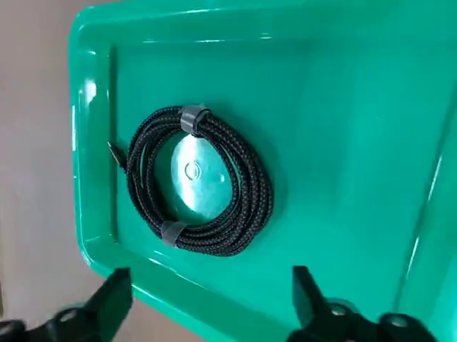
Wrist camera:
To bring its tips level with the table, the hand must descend 3 inches.
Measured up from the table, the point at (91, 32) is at 1 inch.
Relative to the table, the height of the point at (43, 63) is 0 inches.
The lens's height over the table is 8 inches.
